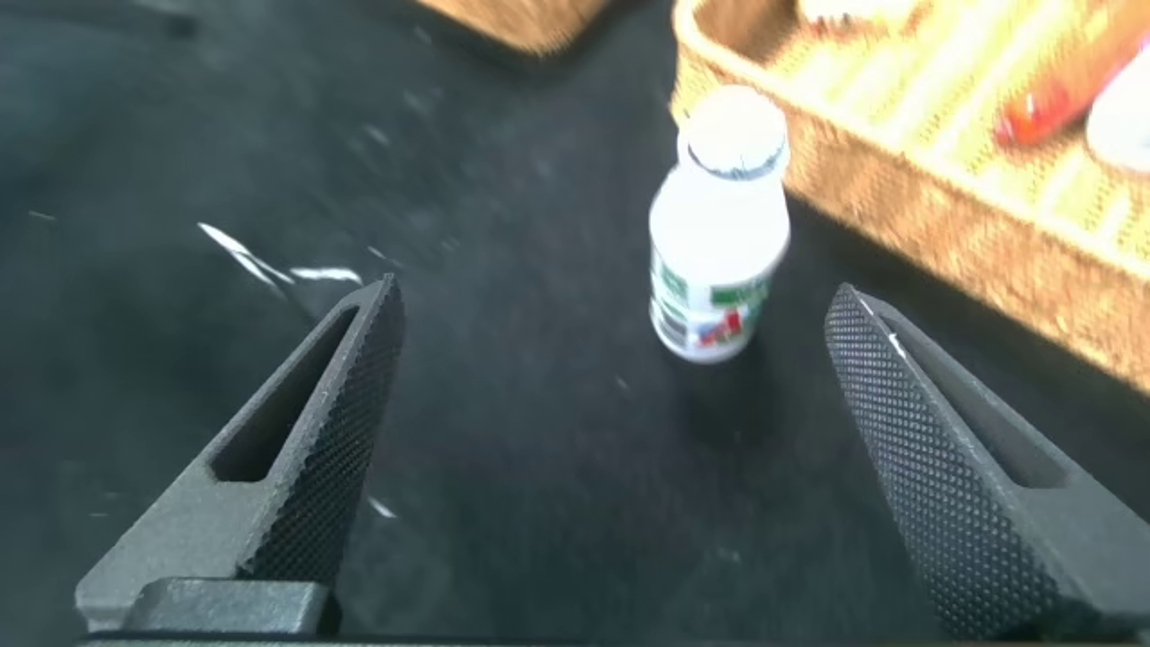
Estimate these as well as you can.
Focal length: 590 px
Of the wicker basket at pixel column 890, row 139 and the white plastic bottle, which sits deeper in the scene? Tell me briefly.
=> The wicker basket, I'd say.
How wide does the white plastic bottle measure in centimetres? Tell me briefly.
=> I'd put it at 4.9 cm.
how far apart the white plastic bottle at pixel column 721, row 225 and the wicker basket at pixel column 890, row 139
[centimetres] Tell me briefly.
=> Around 11.3 cm, point to point.
